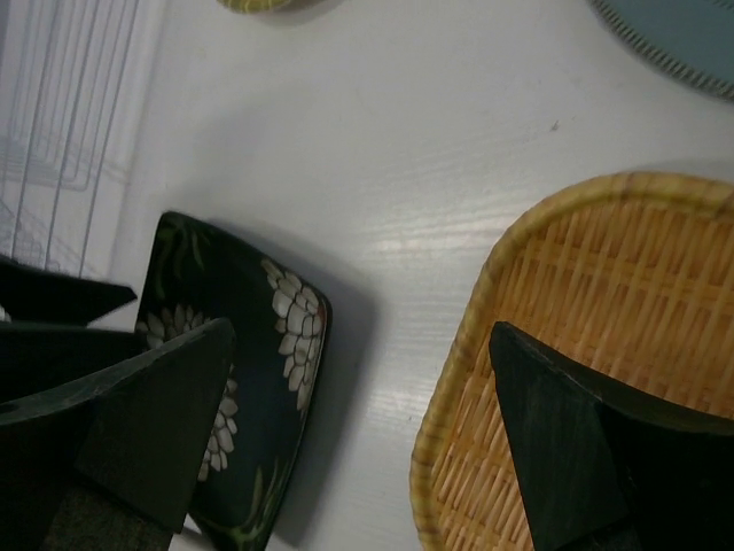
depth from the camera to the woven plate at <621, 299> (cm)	16.9
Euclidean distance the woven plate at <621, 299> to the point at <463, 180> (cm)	9.2
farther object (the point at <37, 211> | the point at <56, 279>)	point at <37, 211>
